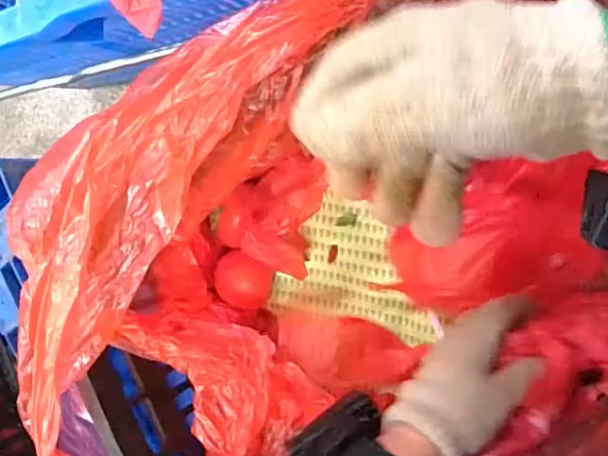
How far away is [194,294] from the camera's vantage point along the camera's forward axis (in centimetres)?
55.2

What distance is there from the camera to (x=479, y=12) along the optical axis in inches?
7.55

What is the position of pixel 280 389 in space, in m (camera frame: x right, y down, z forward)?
(-0.018, 0.139, 0.487)

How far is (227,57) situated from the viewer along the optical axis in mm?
340

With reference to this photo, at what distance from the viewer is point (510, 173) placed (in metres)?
0.42

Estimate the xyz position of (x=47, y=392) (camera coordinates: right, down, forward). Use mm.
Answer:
(-190, 129, 397)

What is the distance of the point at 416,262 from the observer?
1.446 ft

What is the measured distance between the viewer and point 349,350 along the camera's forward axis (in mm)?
512

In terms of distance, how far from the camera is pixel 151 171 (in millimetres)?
393

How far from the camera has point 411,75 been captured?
7.74 inches

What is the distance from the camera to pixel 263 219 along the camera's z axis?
1.671 feet
